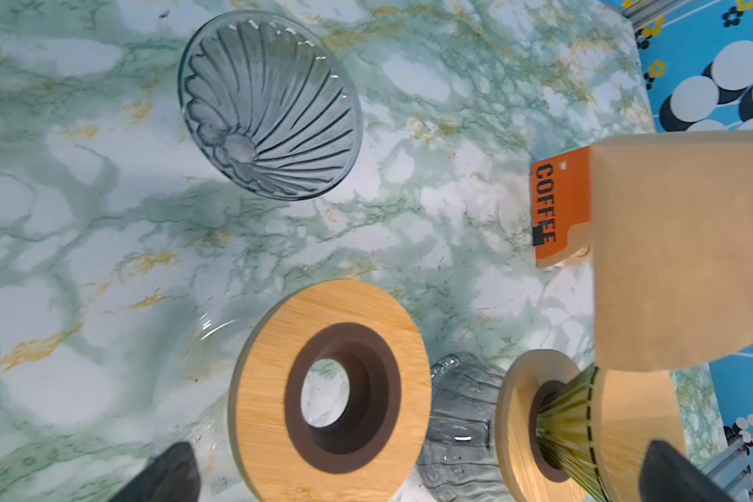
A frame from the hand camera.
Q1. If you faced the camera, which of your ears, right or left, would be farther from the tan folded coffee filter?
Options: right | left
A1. right

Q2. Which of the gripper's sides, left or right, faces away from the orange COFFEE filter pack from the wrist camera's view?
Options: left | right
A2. left

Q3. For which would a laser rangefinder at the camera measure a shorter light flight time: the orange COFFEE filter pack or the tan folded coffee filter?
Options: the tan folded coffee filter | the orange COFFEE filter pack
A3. the tan folded coffee filter

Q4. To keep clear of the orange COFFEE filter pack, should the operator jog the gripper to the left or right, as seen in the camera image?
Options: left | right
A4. left

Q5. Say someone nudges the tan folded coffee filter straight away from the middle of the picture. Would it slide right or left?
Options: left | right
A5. right

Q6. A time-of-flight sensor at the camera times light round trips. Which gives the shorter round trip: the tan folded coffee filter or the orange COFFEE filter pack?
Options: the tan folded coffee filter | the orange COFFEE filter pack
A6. the tan folded coffee filter

